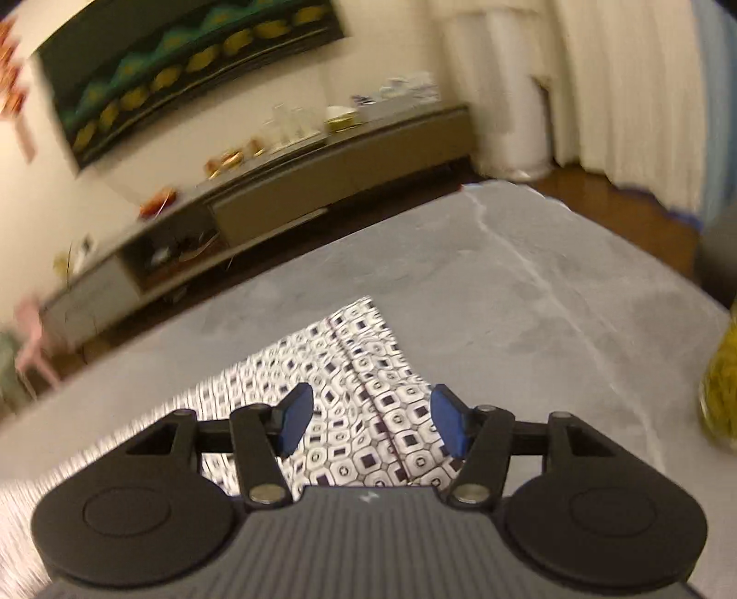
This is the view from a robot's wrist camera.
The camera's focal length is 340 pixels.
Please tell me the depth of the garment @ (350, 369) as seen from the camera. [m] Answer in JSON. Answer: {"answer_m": 0.250}
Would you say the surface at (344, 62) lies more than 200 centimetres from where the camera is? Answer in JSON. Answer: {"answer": false}
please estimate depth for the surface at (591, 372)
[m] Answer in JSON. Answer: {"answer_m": 0.182}
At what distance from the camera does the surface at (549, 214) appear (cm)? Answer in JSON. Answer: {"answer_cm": 32.5}
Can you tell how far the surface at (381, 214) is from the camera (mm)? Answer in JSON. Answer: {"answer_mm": 1487}
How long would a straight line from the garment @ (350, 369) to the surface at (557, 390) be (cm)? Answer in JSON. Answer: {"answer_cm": 14.4}
